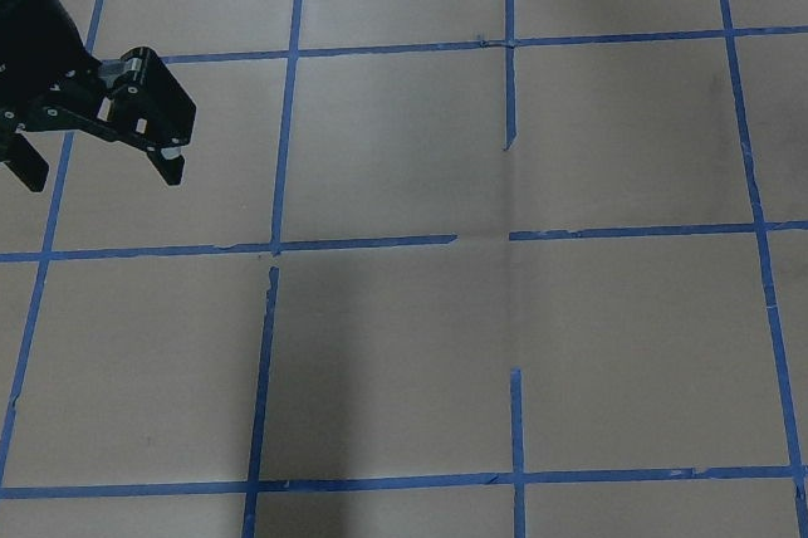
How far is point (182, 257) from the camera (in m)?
0.898
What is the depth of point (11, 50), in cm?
43.3
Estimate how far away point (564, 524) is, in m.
0.768
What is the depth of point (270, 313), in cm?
86.5
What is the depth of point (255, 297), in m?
0.870
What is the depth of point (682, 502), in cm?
76.9
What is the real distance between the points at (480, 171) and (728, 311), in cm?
28.7
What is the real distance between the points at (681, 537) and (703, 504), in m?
0.034
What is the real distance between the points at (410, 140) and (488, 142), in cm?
8.4
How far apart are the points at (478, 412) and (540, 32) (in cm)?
43.9
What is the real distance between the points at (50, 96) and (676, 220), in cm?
58.5
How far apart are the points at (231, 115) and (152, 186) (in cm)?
11.4
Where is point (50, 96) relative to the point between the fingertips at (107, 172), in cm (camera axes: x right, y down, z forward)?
0.7, -3.5, -8.8
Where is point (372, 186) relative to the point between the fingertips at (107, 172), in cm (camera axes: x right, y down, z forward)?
12.6, -1.6, 34.2
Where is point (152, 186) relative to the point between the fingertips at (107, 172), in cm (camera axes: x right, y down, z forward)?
-11.1, -1.7, 36.2
